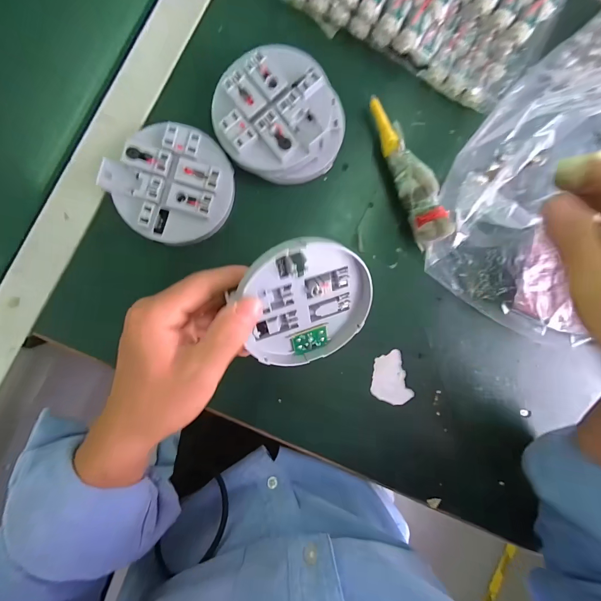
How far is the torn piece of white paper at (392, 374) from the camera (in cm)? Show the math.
Endpoints: (393, 349), (393, 405)
Physical span ≈ 5.7 cm
Span in the image = 405 − 349 = 56 px
Focal length ≈ 300 px
Distance = focal length × physical span / span in the image = 300 × 5.7 / 56 = 30.5 cm
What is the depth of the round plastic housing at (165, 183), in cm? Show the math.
Endpoints: (96, 183), (235, 183)
Physical span ≈ 12.4 cm
Span in the image = 235 − 96 = 139 px
Distance = focal length × physical span / span in the image = 300 × 12.4 / 139 = 26.8 cm
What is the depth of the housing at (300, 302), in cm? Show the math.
Endpoints: (229, 297), (372, 297)
Physical span ≈ 10.9 cm
Span in the image = 372 − 229 = 143 px
Distance = focal length × physical span / span in the image = 300 × 10.9 / 143 = 22.9 cm
